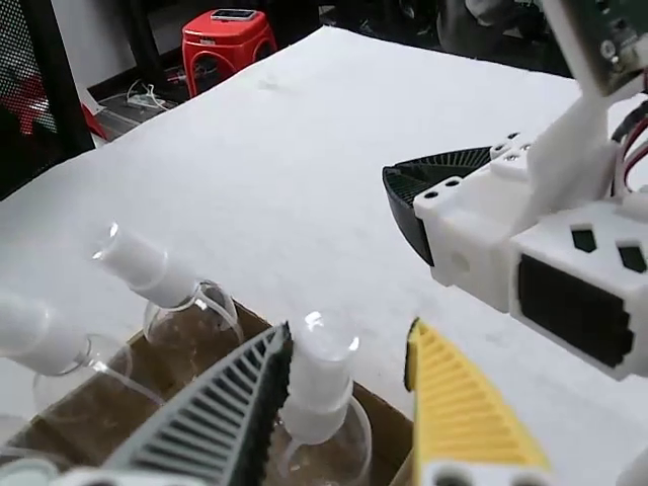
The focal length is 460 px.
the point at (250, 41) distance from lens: 145.1 cm
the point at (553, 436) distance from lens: 24.5 cm
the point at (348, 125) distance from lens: 47.7 cm
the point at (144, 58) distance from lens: 183.5 cm
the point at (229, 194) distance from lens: 40.9 cm
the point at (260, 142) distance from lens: 46.6 cm
